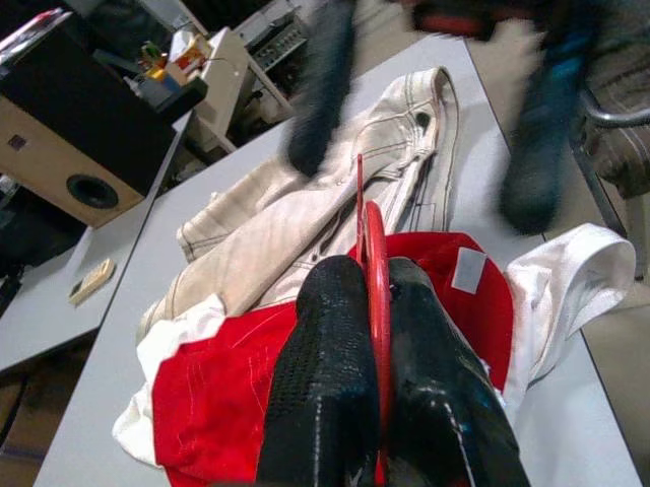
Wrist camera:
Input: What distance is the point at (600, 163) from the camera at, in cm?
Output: 72.3 cm.
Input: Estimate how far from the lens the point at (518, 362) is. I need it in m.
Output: 0.269 m.
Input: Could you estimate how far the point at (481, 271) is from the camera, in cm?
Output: 27.0 cm.
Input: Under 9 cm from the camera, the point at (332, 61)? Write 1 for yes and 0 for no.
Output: 0
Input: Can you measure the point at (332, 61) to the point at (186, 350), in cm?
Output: 37.2 cm.
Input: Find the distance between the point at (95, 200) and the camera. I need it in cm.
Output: 92.1 cm.
